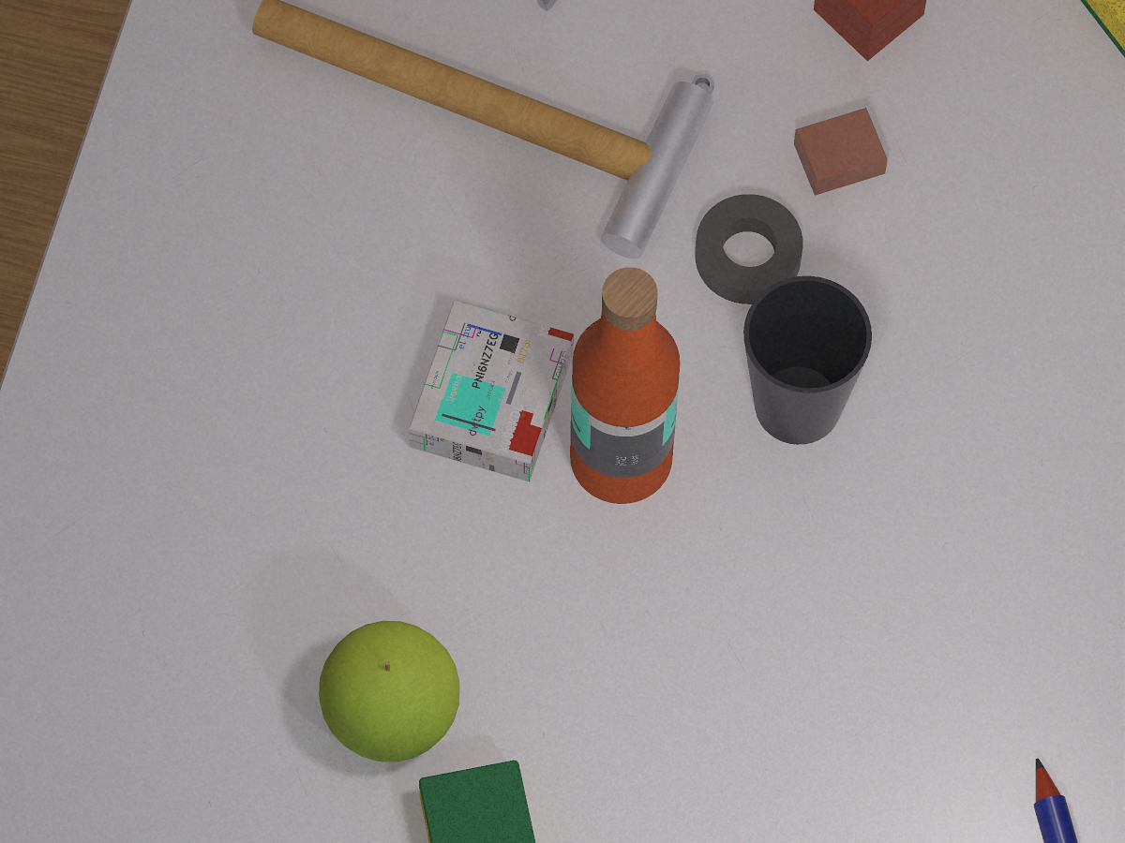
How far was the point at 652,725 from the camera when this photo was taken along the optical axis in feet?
8.88

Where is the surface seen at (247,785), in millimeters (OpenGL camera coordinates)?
(-179, -206, -2690)

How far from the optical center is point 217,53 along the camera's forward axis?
2872 millimetres

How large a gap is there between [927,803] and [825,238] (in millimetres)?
357

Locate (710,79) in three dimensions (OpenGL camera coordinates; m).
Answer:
(0.089, 0.207, -2.860)

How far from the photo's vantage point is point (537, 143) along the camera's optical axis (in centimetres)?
283.6

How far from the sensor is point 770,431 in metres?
2.77

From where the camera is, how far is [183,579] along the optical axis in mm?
2739

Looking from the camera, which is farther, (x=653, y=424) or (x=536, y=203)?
(x=536, y=203)

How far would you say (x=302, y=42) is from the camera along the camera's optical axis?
2853 millimetres

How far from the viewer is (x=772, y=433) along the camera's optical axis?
9.094 ft

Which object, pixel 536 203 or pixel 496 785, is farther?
pixel 536 203

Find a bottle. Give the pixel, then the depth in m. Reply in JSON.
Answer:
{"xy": [624, 394], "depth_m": 2.623}

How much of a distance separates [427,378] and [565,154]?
0.571 ft

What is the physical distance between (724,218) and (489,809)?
0.40m

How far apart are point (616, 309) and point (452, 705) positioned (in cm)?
26.0

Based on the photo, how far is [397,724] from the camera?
2.64 metres
